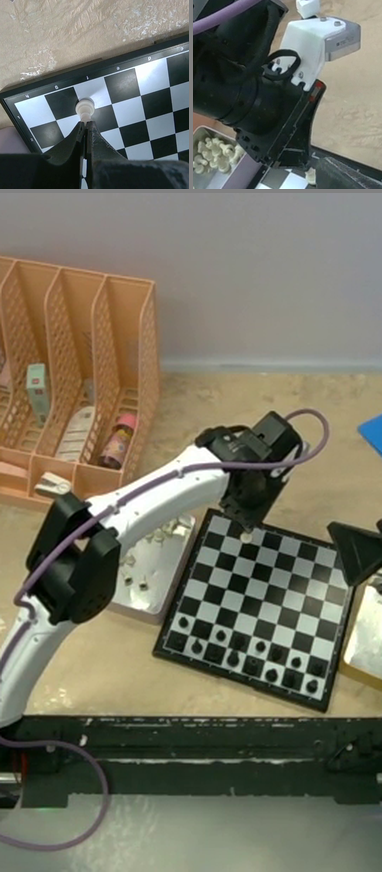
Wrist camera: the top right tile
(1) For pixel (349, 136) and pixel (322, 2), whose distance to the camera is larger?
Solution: My answer is pixel (322, 2).
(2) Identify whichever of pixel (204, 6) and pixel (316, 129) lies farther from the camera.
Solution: Pixel (316, 129) is the more distant one.
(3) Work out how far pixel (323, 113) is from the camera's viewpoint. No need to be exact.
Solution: Around 57 cm.
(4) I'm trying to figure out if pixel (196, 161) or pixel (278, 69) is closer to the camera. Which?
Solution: Pixel (278, 69), I think.
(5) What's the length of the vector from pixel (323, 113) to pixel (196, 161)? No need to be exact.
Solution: ~21 cm
